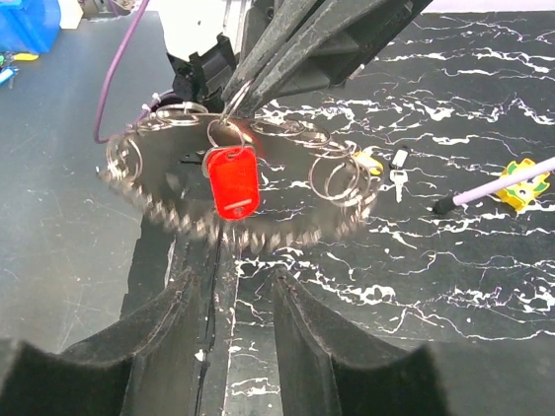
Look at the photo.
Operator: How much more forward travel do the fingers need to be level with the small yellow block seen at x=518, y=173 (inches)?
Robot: around 10.1 inches
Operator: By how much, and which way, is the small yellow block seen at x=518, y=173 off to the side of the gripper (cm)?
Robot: 32.7 centimetres right
